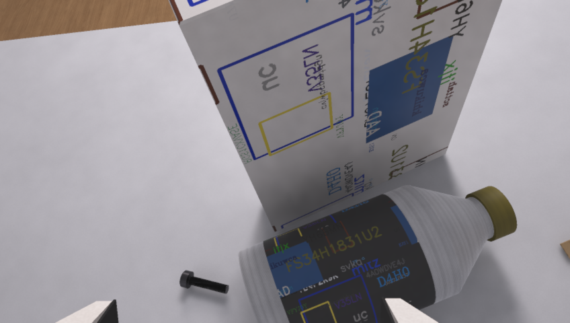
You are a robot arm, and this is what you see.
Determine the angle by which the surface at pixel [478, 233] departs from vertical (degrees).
41

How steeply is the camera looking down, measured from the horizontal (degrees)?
59

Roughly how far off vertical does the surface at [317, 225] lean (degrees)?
44

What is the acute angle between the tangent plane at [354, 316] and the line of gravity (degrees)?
35

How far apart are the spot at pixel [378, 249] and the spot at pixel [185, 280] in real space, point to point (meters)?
0.135

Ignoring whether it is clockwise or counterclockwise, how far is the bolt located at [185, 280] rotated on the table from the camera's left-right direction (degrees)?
15

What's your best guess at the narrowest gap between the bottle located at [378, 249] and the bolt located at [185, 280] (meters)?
0.019

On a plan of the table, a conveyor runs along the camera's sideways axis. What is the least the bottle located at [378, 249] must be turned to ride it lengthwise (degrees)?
20

